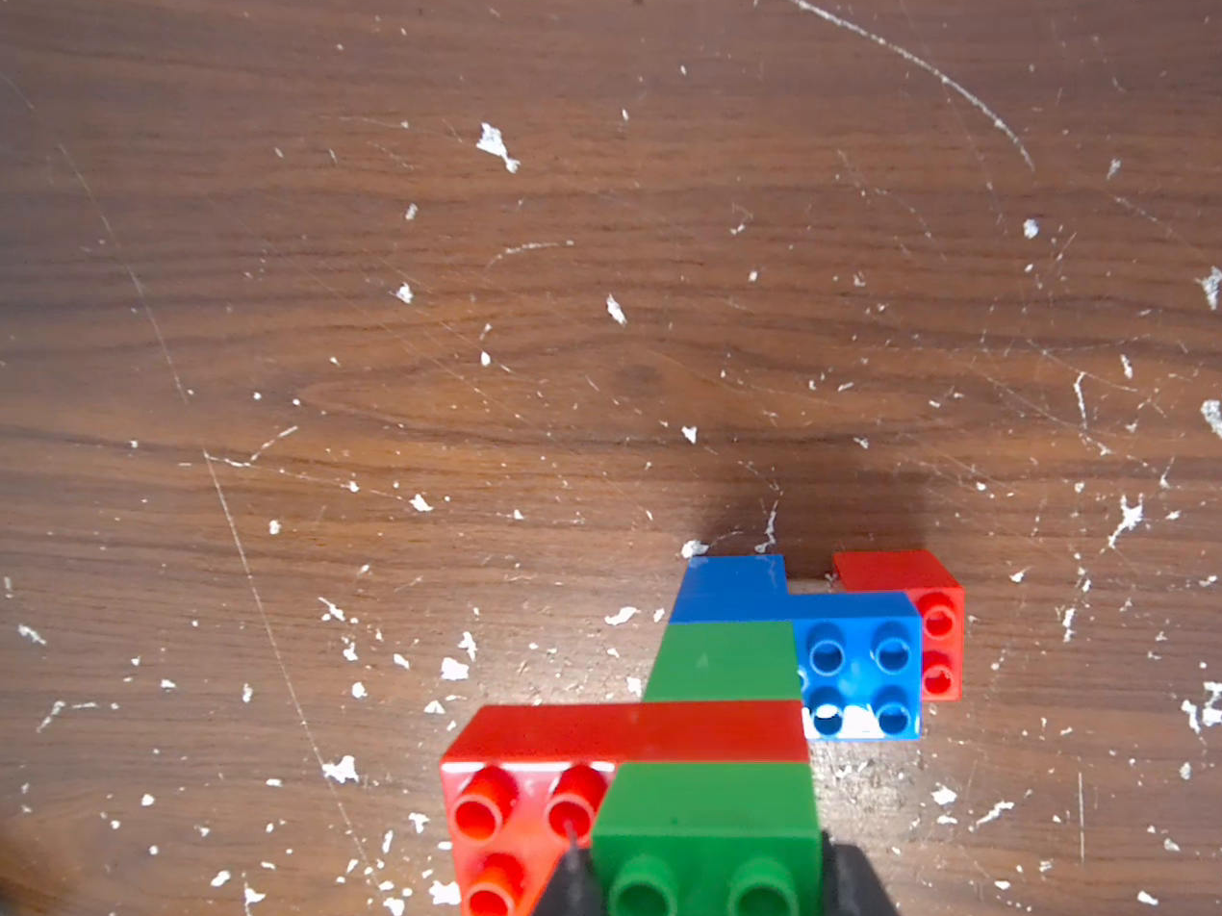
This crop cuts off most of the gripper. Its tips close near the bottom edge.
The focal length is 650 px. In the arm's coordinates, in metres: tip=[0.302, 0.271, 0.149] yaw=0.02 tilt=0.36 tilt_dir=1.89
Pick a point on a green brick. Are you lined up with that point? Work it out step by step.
Green brick: pixel (716, 659)
Where the gripper would land: (696, 892)
Gap right in the image ≈ -0.001 m
Gap up in the image ≈ 0.018 m
Image right, in the arm's axes = (cos(yaw), sin(yaw)) = (cos(0.02), sin(0.02)) = (1.000, 0.020)
Image up, in the arm's axes = (-sin(yaw), cos(yaw)) = (-0.020, 1.000)
Move = gap right × image right + gap up × image up = -0.001 × (1.000, 0.020) + 0.018 × (-0.020, 1.000) = (-0.001, 0.018) m
Goal = tip + move = (0.302, 0.271) + (-0.001, 0.018) = (0.301, 0.289) m
Length of the move = √((-0.001)² + 0.018²) = 0.018 m
Lined up (within 0.02 m)? 0.018 < 0.02, so yes
